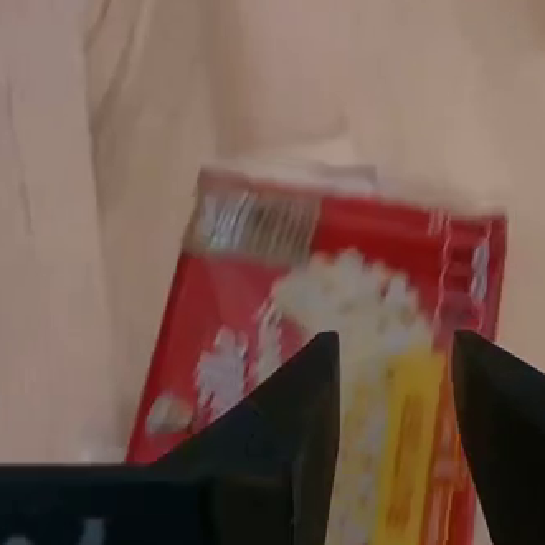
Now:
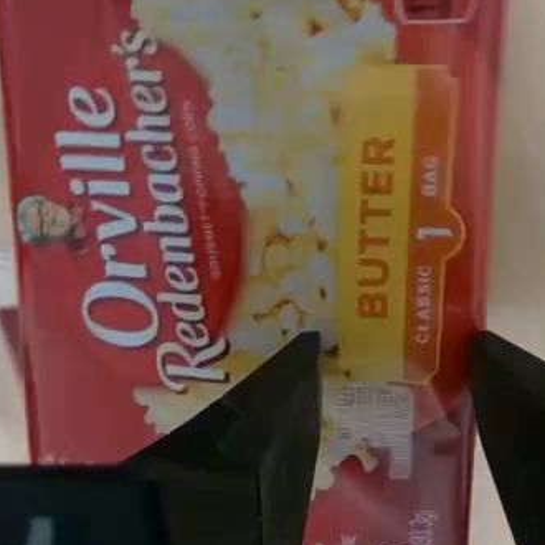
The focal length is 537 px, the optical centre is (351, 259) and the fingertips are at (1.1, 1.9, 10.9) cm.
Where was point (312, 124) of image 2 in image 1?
[374, 382]
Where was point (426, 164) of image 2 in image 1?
[445, 418]
